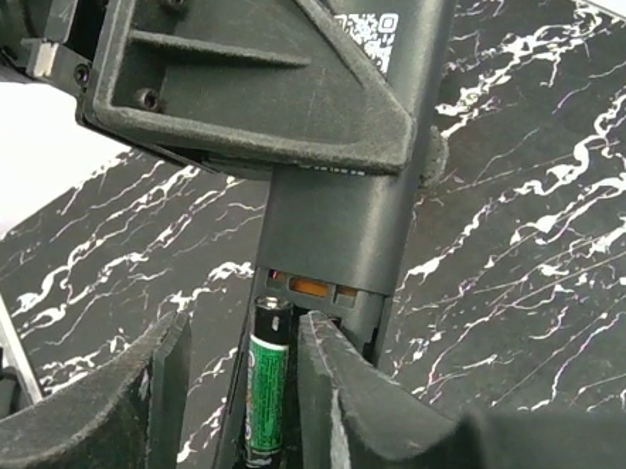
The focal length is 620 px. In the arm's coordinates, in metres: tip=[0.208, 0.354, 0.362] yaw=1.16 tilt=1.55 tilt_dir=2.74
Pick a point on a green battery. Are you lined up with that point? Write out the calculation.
Green battery: pixel (269, 342)
Where the gripper would land if lowered straight down: (247, 335)
Gap right in the picture: about 0.007 m
Gap up in the picture: about -0.003 m
Picture right, in the arm's axes = (cos(yaw), sin(yaw)) = (cos(1.16), sin(1.16)) = (0.399, 0.917)
Picture up, in the arm's axes = (-sin(yaw), cos(yaw)) = (-0.917, 0.399)
Move = gap right * picture right + gap up * picture up = 0.007 * (0.399, 0.917) + (-0.003) * (-0.917, 0.399) = (0.006, 0.005) m
Target = tip + move = (0.208, 0.354) + (0.006, 0.005) = (0.214, 0.359) m
Length of the move = sqrt(0.006^2 + 0.005^2) = 0.008 m
Lined up (within 0.02 m)? 0.008 < 0.02, so yes
